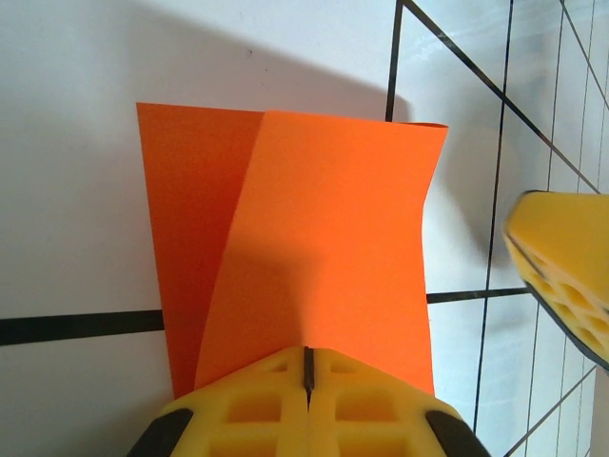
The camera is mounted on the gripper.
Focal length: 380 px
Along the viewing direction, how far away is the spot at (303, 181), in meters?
~0.087 meters
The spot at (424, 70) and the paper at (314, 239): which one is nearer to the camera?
the paper at (314, 239)
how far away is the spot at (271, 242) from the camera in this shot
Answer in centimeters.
~8.4 centimeters
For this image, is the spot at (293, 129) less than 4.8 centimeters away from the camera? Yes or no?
no
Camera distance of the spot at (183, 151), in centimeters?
~7.3 centimeters
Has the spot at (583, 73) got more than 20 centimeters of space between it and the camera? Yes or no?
yes
